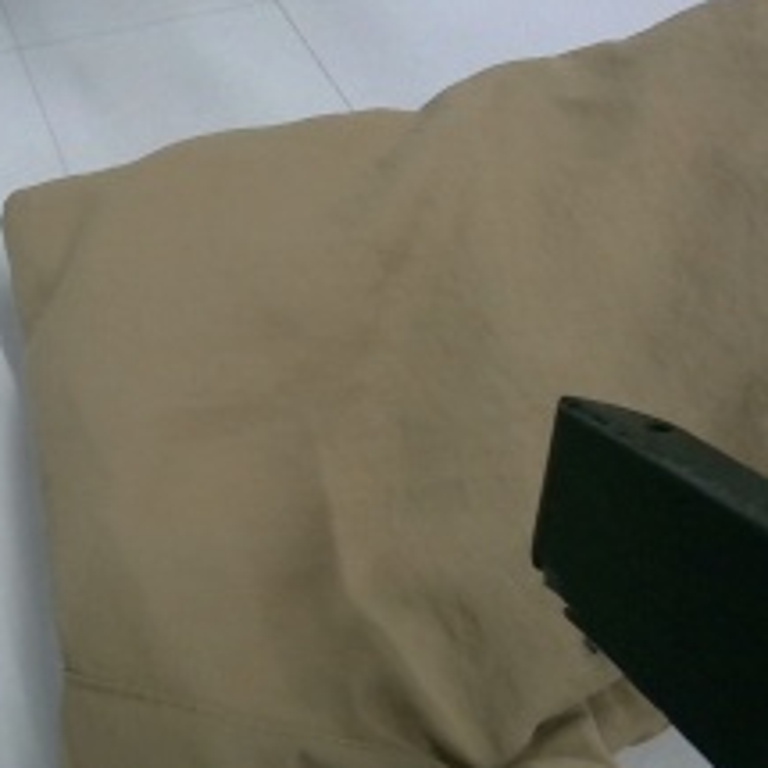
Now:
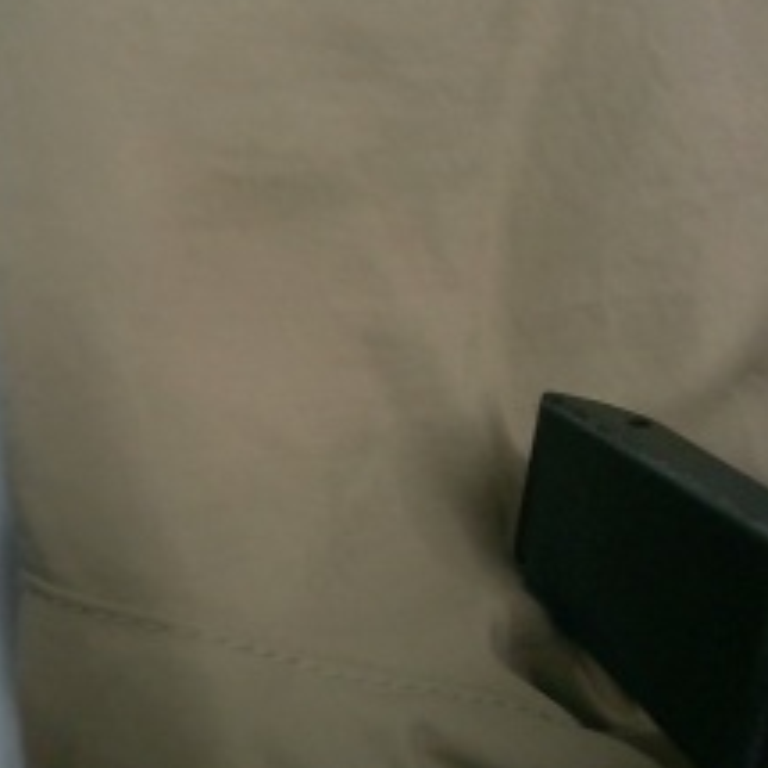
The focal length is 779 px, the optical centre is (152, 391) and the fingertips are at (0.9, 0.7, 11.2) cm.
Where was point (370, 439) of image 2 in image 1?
[294, 576]
